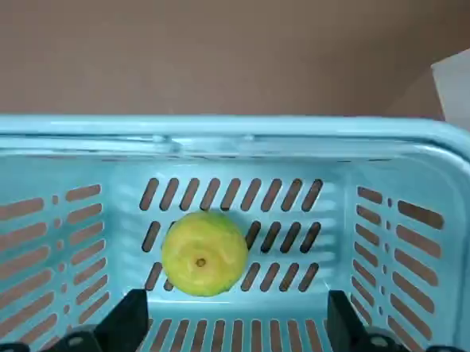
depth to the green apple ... 10.8 inches
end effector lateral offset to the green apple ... left: 1.5 inches
